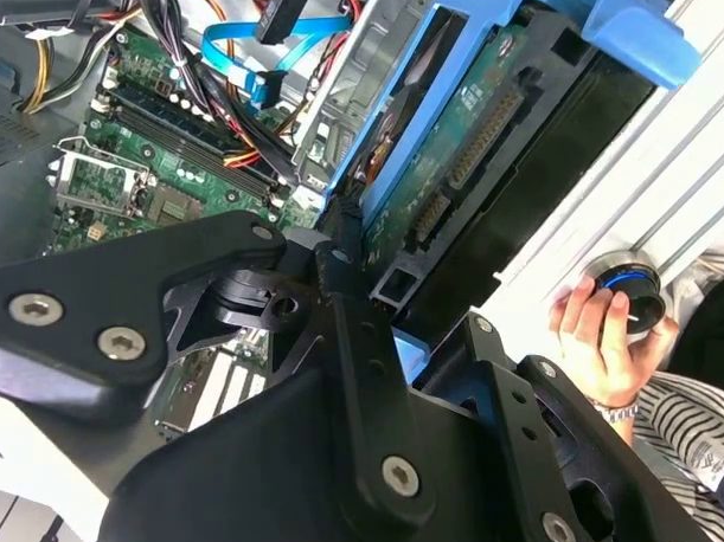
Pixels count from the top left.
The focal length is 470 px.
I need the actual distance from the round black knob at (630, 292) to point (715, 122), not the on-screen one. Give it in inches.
Somewhere around 6.0 in.
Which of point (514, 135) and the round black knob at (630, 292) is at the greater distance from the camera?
That would be the round black knob at (630, 292).
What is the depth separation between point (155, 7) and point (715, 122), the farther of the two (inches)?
By about 4.7 in.
